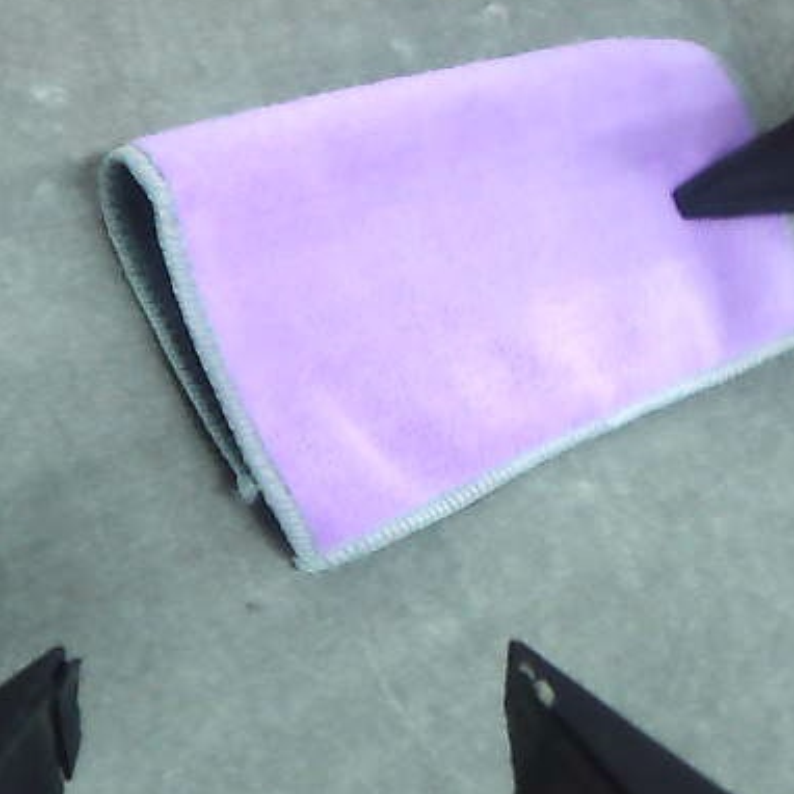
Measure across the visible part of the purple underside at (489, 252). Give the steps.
Physical size ~ 12.6 cm
Opposite edges: (418, 75), (563, 433)
Apparent size = sqrt((563 - 418)**2 + (433 - 75)**2) = 386 px
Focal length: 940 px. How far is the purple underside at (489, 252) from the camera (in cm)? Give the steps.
Distance = focal length * physical size / apparent size = 940 * 12.6 / 386 = 30.7 cm
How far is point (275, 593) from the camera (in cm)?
26.3
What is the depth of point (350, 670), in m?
0.26
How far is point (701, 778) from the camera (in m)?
0.10
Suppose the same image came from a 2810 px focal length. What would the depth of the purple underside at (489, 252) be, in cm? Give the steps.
Distance = focal length * physical size / apparent size = 2810 * 12.6 / 386 = 91.7 cm
